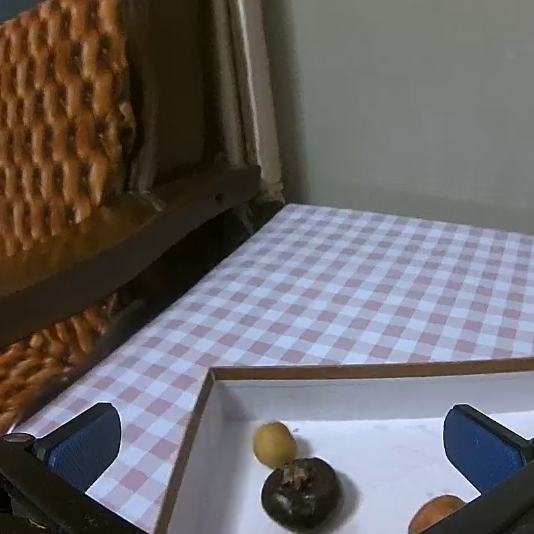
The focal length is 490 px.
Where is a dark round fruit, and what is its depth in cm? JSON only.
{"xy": [300, 498], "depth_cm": 22.9}
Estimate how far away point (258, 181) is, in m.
0.63
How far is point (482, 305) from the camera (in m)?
0.41
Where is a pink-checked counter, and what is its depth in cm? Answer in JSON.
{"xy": [349, 295], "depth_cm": 44.4}
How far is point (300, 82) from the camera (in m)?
0.62
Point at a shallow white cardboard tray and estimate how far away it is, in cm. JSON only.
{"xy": [449, 377], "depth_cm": 27.9}
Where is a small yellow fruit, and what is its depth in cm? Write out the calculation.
Location: (274, 441)
Endpoints: (253, 454), (294, 436)
Span in pixels = √((294 - 253)² + (454 - 436)²) = 45 px
Physical span ≈ 2.6 cm
Distance from the camera = focal length × physical span / span in pixels = 490 × 2.6 / 45 = 28.3 cm
